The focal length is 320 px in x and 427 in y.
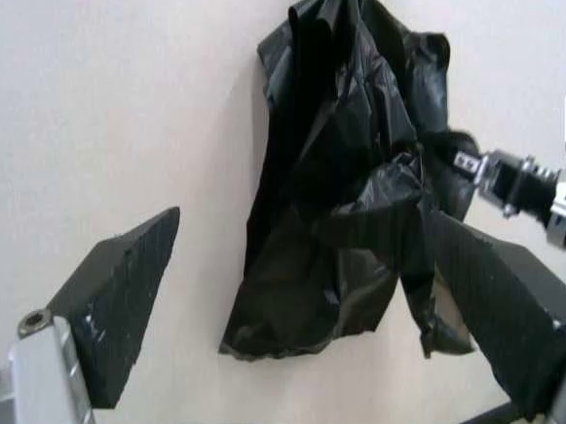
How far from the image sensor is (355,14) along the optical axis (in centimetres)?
36.1

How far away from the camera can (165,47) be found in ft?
1.20

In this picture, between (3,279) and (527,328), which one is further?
(3,279)

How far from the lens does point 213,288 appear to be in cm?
45.6

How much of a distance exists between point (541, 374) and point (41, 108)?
0.42 metres

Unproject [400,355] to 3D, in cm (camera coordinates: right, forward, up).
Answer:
(24.4, 64.9, -22.1)

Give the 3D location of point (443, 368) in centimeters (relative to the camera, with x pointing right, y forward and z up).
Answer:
(36.6, 71.6, -26.8)

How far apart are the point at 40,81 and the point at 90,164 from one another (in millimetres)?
77

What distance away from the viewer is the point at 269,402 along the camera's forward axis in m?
0.54

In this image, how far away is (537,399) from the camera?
0.253 ft

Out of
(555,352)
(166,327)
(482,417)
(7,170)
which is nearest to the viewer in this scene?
(555,352)

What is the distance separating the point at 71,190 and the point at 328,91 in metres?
0.31

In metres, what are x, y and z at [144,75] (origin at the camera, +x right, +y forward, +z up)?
(-0.159, 0.363, 0.118)

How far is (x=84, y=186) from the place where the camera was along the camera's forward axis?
0.36 meters

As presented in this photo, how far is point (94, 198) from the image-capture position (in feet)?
1.22

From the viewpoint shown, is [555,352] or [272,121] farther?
[272,121]

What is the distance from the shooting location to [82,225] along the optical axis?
372 millimetres

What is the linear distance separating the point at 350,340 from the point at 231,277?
0.26 m

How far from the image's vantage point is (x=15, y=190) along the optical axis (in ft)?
1.11

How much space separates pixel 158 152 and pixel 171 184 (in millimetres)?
34

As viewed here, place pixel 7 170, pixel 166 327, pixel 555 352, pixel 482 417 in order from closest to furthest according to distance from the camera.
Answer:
1. pixel 555 352
2. pixel 7 170
3. pixel 166 327
4. pixel 482 417

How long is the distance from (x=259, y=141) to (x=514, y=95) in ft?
1.64

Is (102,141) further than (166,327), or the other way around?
(166,327)
